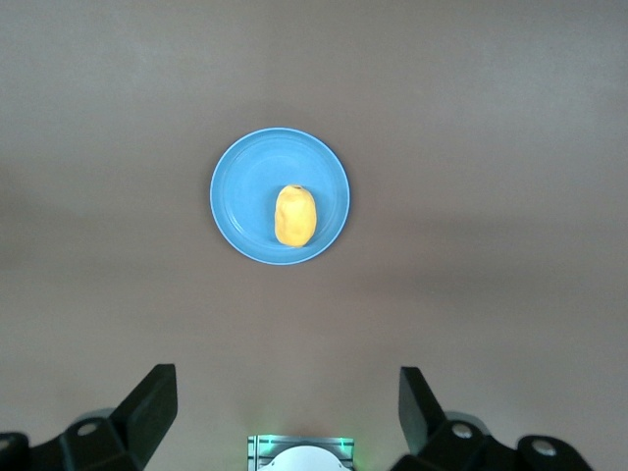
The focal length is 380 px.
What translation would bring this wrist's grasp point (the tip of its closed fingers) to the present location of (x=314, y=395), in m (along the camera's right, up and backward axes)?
(0.007, -0.220, -0.502)

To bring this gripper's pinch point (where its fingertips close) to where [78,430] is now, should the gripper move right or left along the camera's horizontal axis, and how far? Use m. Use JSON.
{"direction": "left", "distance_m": 0.055}

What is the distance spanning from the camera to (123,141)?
0.54 metres

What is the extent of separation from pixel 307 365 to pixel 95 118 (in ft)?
1.64

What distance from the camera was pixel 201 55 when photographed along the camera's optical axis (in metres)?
0.51

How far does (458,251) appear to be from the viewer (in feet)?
1.95

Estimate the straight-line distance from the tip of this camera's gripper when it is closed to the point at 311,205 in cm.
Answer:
37.5

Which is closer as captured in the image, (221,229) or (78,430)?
(78,430)

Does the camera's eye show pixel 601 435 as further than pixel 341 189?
Yes

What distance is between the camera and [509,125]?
1.777ft

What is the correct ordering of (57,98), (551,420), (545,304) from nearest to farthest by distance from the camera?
(57,98), (545,304), (551,420)

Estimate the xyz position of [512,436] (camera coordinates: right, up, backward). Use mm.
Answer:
(364, -369, -697)

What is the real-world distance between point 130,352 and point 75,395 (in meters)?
0.14

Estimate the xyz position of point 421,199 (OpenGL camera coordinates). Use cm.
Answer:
(15.7, 5.6, -57.0)

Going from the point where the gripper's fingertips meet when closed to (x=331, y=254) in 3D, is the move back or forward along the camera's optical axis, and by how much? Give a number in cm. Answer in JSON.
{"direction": "forward", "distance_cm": 42.7}

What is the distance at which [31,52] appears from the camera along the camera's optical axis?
1.648 ft

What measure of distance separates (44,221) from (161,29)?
33.1cm

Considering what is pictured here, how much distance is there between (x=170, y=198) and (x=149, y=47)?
20.5 cm

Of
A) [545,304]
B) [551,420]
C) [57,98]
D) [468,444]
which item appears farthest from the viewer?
[551,420]

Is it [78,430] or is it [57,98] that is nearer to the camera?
[78,430]

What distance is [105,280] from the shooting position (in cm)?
59.7

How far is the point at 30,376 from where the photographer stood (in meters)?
0.64

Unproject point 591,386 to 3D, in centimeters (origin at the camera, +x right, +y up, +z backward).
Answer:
(48.7, -26.5, -66.7)

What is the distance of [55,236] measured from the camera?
574 mm

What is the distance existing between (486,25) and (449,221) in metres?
0.27

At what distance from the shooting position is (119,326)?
0.62 meters

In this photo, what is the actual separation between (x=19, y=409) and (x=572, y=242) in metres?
0.97
